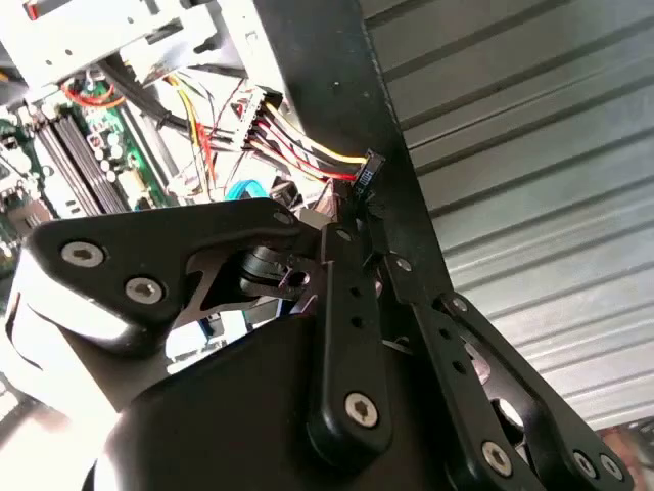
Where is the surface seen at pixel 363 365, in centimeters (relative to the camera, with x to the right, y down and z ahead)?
(0.7, 2.2, 7.4)

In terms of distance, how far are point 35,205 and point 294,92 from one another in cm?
30.2

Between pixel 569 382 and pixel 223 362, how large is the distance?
1.473ft

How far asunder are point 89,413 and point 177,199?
302 millimetres

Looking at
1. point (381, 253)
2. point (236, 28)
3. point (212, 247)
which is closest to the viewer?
point (212, 247)

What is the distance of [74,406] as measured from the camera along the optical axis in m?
0.071

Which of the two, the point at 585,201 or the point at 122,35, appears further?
the point at 585,201

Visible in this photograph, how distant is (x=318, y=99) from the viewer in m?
0.156

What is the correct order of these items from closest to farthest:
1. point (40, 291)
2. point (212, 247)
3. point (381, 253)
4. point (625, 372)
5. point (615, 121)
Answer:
point (40, 291), point (212, 247), point (381, 253), point (615, 121), point (625, 372)

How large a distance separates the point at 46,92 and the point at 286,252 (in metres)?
0.306

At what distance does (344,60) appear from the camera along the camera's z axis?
5.95 inches

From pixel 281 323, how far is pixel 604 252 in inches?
14.81

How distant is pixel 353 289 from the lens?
3.73 inches

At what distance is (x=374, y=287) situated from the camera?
9.9 cm

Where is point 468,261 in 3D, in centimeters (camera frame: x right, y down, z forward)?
(13.0, 1.6, 36.7)

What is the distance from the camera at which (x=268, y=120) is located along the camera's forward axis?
16.2cm

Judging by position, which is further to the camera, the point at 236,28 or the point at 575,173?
the point at 575,173

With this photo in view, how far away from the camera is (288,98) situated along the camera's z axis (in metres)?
0.157

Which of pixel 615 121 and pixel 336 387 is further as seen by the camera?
pixel 615 121

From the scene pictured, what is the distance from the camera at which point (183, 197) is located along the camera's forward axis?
1.127 feet

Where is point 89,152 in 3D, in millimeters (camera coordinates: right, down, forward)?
(-188, -72, 319)

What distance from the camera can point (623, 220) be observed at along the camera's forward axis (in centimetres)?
34.6

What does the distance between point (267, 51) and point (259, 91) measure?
0.015 m
